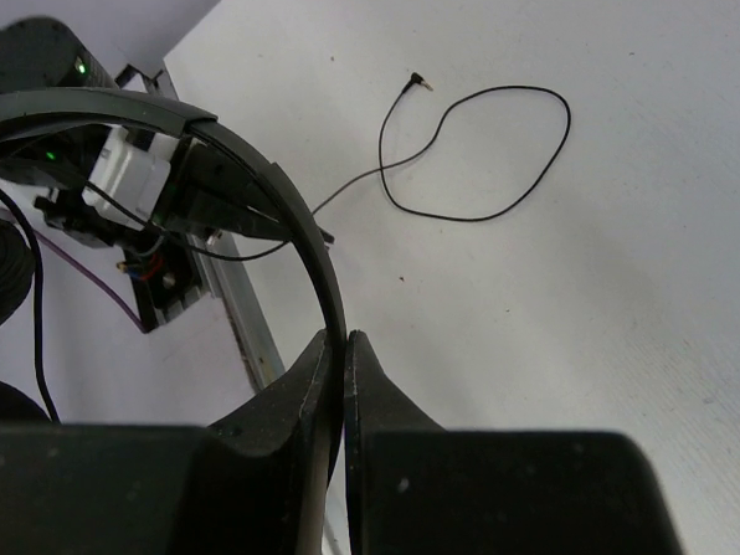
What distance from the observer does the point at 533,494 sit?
32 mm

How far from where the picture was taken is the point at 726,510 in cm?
30.1

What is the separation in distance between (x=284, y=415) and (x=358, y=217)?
16.35 inches

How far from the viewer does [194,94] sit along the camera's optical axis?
669 millimetres

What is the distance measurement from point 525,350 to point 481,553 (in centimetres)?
37.3

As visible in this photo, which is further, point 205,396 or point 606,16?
point 205,396

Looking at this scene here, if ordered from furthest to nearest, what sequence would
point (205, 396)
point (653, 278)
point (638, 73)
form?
point (205, 396), point (638, 73), point (653, 278)

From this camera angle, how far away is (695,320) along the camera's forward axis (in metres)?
0.336

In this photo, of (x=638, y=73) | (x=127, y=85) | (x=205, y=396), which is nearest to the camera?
(x=638, y=73)

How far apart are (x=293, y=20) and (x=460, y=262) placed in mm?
403

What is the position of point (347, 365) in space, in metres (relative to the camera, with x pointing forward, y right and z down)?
(0.112, -0.005, 0.020)

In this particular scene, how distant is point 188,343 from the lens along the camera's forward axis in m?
0.548

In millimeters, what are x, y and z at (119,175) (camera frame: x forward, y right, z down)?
(256, -133, -54)

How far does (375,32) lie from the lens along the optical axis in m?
0.544

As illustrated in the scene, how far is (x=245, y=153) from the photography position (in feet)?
0.364

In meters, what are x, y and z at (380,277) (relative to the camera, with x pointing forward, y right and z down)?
(0.458, 0.010, 0.000)

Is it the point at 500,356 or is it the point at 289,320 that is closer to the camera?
the point at 500,356

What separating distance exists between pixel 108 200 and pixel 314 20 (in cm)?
44.3

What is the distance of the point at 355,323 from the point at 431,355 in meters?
0.081

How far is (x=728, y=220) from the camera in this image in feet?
1.127

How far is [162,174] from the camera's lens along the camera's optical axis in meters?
0.274

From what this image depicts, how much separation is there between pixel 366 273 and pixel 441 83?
0.204 meters
